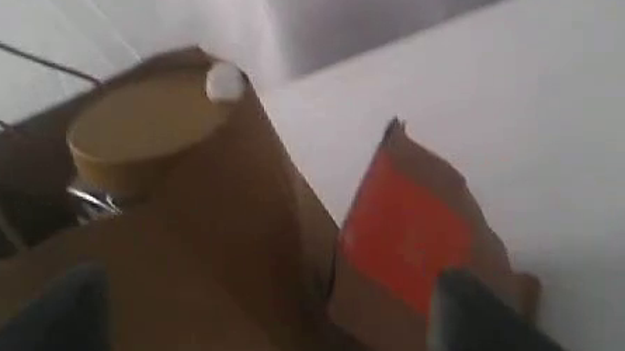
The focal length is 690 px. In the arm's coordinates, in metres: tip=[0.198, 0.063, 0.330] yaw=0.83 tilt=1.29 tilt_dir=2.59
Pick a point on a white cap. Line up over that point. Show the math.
White cap: pixel (224, 80)
Where the gripper would land: below the picture
Error right in the picture ≈ -0.070 m
Error up in the picture ≈ 0.211 m
Picture right, in the arm's axes = (cos(yaw), sin(yaw)) = (cos(0.83), sin(0.83)) = (0.675, 0.738)
Picture up, in the arm's axes = (-sin(yaw), cos(yaw)) = (-0.738, 0.675)
Move = error right × picture right + error up × picture up = -0.070 × (0.675, 0.738) + 0.211 × (-0.738, 0.675) = (-0.203, 0.091) m
Target = tip + move = (0.198, 0.063) + (-0.203, 0.091) = (-0.005, 0.154) m
Length of the move = √((-0.203)² + 0.091²) = 0.222 m
Lined up already (within 0.02 m)? 0.222 ≥ 0.02, so no
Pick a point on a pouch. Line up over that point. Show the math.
Pouch: pixel (423, 235)
Where the gripper would land: below the picture
Error right in the picture ≈ -0.025 m
Error up in the picture ≈ 0.196 m
Picture right, in the arm's axes = (cos(yaw), sin(yaw)) = (cos(0.83), sin(0.83)) = (0.675, 0.738)
Picture up, in the arm's axes = (-sin(yaw), cos(yaw)) = (-0.738, 0.675)
Move = error right × picture right + error up × picture up = -0.025 × (0.675, 0.738) + 0.196 × (-0.738, 0.675) = (-0.162, 0.114) m
Target = tip + move = (0.198, 0.063) + (-0.162, 0.114) = (0.036, 0.177) m
Length of the move = √((-0.162)² + 0.114²) = 0.198 m
Lined up already (within 0.02 m)? 0.198 ≥ 0.02, so no
